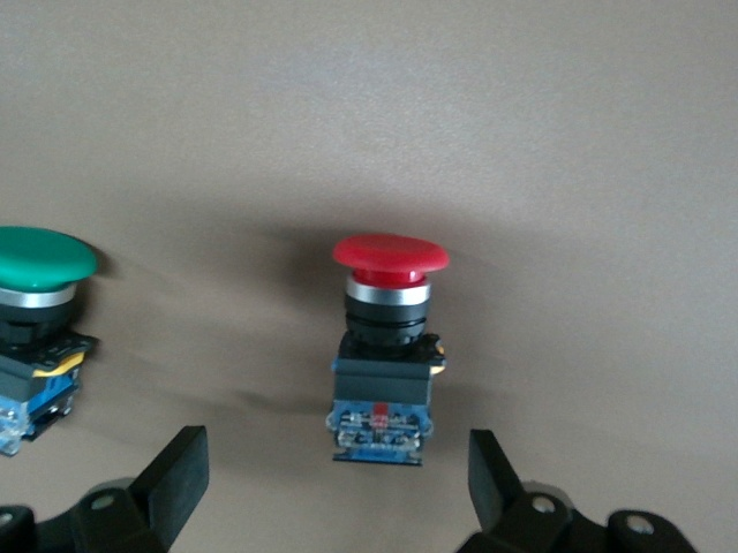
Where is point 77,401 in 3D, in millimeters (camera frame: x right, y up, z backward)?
(-125, -52, -187)

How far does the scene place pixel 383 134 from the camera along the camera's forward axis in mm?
161

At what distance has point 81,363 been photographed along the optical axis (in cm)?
17.9

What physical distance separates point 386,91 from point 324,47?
1.04 inches

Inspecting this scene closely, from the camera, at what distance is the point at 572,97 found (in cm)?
15.6

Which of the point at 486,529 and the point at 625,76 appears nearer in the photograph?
the point at 486,529

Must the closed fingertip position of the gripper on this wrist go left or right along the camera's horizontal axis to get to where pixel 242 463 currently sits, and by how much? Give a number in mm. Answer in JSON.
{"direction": "left", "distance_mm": 45}

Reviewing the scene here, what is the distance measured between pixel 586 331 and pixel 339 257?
10.2cm

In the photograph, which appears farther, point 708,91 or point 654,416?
point 654,416

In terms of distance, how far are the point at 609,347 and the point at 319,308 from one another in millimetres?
115

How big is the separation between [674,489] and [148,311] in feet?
0.758

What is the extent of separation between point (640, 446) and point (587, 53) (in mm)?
155

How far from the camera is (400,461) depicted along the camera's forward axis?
6.23 inches

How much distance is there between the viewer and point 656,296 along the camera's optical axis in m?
0.170

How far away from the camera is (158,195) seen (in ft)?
0.551

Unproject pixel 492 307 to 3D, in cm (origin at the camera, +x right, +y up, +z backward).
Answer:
(4.7, -1.1, -17.3)

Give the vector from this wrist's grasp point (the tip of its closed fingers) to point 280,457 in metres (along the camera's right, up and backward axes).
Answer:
(-0.028, -0.017, -0.026)

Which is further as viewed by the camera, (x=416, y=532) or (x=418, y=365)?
(x=416, y=532)

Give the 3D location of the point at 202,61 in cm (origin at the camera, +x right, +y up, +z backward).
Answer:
(-6.0, 7.7, -15.7)

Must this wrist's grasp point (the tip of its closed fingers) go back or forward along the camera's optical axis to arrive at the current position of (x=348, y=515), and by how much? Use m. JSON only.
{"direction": "forward", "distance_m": 0.031}

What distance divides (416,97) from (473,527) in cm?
18.0

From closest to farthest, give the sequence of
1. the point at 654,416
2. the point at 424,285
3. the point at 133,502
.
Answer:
the point at 133,502 → the point at 424,285 → the point at 654,416

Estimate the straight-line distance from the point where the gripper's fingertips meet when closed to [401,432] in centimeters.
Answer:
2.3

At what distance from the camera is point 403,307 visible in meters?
0.147

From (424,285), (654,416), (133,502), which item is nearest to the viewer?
(133,502)

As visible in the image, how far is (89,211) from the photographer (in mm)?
170

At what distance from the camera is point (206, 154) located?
0.539 feet
